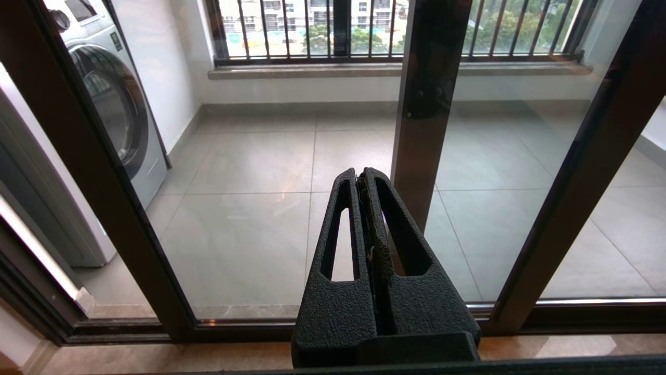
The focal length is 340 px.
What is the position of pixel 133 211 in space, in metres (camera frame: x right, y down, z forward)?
(-0.400, 0.046, 0.660)

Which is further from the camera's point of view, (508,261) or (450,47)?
(508,261)

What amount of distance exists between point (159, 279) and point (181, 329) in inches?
9.39

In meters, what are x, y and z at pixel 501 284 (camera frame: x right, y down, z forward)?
(0.388, 0.224, 0.782)

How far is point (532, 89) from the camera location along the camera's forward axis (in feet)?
1.590

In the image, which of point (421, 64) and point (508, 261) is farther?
point (508, 261)

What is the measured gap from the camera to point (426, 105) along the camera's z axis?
522 millimetres

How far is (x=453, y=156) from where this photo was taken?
0.577 m

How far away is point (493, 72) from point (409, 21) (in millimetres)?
142

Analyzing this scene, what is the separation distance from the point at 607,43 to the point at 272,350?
3.266 ft

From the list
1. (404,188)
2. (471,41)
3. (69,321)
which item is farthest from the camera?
(69,321)

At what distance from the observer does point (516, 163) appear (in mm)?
567

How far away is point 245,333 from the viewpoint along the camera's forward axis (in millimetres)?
965

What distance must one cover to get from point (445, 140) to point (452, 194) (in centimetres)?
12.1

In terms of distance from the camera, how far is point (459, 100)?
51.2 cm

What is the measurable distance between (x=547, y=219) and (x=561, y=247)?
3.40 inches

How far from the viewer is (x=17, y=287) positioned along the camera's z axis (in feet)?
2.792

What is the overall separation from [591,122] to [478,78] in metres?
0.176

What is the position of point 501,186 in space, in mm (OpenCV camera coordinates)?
(298, -3, 603)

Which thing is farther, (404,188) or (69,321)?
(69,321)

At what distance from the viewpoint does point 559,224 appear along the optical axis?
0.600 meters

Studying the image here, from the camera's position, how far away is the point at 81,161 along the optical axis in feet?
1.916

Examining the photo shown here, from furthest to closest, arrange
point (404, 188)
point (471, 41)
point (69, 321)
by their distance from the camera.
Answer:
point (69, 321)
point (404, 188)
point (471, 41)
